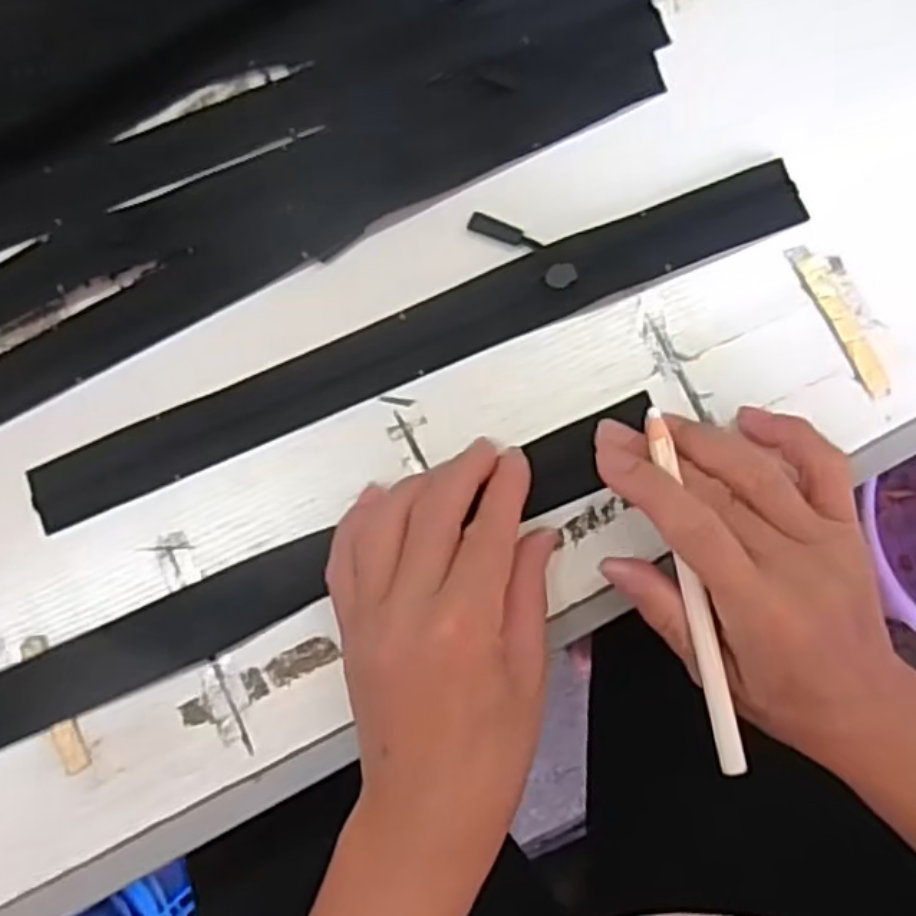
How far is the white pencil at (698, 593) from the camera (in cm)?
32.2
